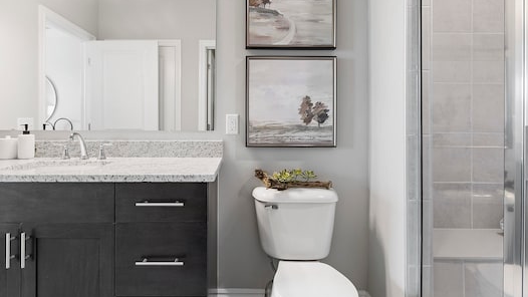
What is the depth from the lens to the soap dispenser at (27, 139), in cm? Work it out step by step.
Edges: (26, 123), (26, 159)
Real span across the line of sight ≈ 19.5 cm
Span in pixels = 159 - 123 = 36 px
Focal length ≈ 380 px
Depth = focal length · real span / span in pixels = 380 · 19.5 / 36 = 205.8 cm
